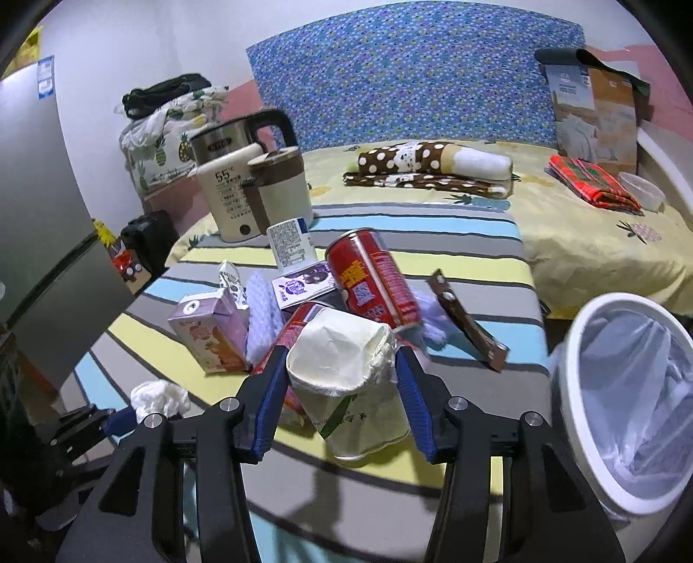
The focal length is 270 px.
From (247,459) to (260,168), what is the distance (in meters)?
0.380

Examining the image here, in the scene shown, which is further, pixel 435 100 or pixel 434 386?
pixel 435 100

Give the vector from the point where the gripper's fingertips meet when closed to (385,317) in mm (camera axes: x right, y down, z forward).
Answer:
(31, -16, 48)

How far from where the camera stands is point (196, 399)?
0.674ft

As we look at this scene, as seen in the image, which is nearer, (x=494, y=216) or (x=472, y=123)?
(x=494, y=216)

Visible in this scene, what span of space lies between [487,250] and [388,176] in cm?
52.9

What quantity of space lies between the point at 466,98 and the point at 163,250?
160.9cm

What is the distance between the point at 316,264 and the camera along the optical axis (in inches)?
10.68

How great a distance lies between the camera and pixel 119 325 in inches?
13.02

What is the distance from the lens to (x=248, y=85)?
1.206 metres

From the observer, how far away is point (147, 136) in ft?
2.597

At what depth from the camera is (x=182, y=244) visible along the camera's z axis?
79.2 centimetres

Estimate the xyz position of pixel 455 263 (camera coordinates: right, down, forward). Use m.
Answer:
(0.133, -0.027, 0.283)

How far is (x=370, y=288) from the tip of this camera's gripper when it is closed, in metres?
0.070

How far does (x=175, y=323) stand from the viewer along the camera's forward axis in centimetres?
19.1

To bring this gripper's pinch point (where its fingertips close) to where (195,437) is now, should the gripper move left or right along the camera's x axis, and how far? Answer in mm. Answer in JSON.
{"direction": "left", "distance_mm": 45}

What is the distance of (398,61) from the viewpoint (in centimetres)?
94.6

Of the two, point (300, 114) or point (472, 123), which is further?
point (300, 114)

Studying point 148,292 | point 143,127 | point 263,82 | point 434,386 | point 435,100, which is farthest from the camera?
point 263,82

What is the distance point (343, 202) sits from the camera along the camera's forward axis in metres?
0.691

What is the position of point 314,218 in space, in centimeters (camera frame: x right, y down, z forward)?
(-4.3, -12.2, 46.4)

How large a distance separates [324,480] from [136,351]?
29.5 cm

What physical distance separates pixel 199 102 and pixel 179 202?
0.495 metres

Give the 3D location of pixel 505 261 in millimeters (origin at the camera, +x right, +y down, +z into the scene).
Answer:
(193, -30, 265)

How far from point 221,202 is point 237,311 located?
0.285m

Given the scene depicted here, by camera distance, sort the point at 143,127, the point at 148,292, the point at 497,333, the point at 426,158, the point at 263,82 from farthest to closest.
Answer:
the point at 263,82
the point at 143,127
the point at 426,158
the point at 148,292
the point at 497,333

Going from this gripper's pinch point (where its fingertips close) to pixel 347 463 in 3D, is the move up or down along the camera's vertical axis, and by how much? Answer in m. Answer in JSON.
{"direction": "down", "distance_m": 0.078}
